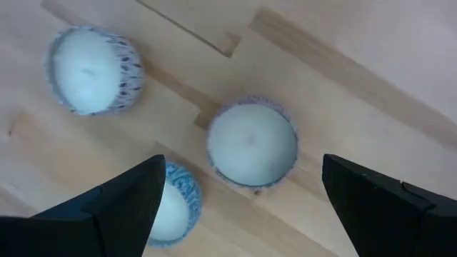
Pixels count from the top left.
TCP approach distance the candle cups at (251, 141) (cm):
4.4
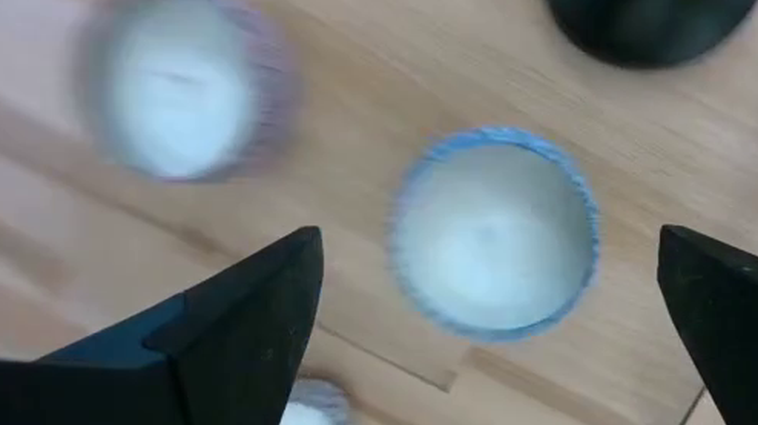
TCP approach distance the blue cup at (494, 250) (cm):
3.0
